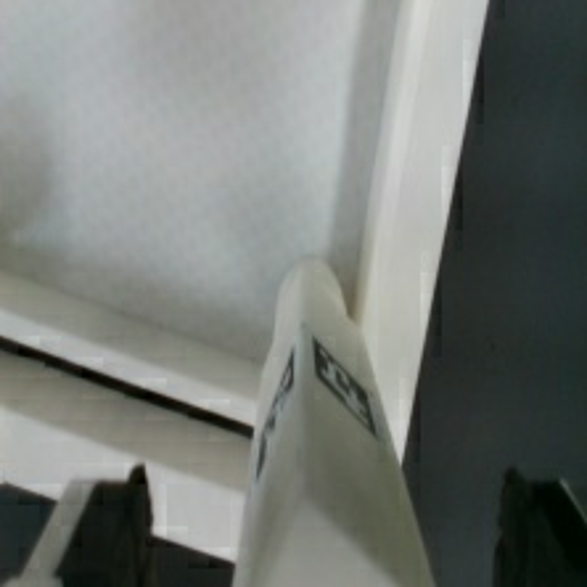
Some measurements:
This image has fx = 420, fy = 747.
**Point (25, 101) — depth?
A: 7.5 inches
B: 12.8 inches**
A

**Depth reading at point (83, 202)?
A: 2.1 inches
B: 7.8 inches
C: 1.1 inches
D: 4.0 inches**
B

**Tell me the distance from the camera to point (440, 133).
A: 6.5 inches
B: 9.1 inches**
A

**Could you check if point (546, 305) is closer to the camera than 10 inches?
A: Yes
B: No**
A

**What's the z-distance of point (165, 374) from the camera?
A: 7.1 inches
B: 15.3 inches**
A

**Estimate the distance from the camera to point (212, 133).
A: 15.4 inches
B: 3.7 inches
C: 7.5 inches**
C

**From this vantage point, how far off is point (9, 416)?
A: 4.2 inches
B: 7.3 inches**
B

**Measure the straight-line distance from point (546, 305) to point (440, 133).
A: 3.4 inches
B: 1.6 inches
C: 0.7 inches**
A

